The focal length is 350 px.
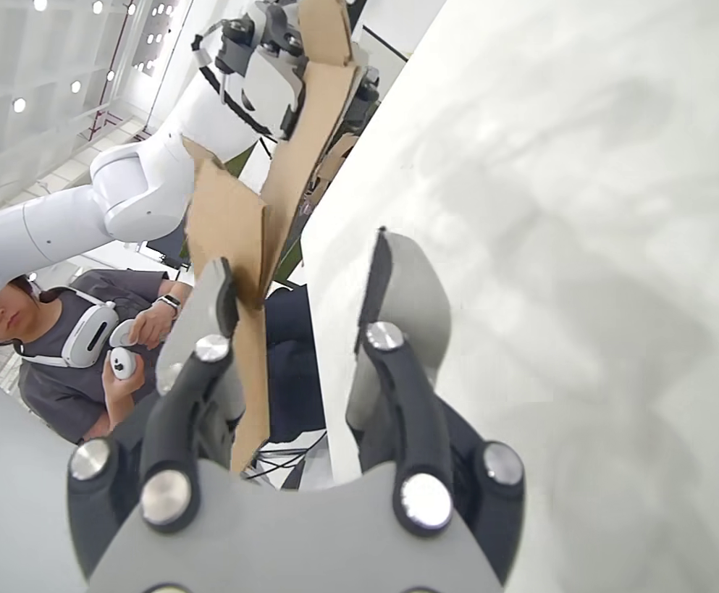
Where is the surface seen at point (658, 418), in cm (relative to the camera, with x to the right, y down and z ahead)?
(13.6, 5.6, 17.1)

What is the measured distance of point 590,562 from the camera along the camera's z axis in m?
0.174

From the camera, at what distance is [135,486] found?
2.55 inches

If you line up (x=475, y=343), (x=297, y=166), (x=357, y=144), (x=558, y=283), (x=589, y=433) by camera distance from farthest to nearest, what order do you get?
1. (x=357, y=144)
2. (x=475, y=343)
3. (x=558, y=283)
4. (x=589, y=433)
5. (x=297, y=166)

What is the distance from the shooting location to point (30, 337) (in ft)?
2.277

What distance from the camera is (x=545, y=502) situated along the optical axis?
0.655 ft

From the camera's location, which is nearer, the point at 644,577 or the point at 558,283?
the point at 644,577

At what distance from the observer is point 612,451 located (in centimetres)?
18.2

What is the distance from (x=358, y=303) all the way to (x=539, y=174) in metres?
0.239

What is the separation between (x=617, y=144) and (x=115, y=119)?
8124 mm

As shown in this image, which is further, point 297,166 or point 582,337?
point 582,337

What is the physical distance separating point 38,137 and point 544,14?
7.196 meters

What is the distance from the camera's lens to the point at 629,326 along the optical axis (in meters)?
0.192

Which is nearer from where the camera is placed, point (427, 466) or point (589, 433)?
point (427, 466)

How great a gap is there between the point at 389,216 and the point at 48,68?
6789 mm

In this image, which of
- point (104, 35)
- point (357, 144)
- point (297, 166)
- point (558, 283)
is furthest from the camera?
point (104, 35)

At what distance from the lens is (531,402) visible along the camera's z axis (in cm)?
22.4

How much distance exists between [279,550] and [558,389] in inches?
7.95

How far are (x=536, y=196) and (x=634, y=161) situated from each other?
0.209 feet

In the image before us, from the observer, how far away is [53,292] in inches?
30.62

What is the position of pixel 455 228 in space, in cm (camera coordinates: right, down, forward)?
(8.7, -6.4, 32.8)

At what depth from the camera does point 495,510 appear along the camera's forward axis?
6.7 centimetres

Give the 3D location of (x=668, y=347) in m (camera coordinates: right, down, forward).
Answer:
(0.146, 0.024, 0.175)
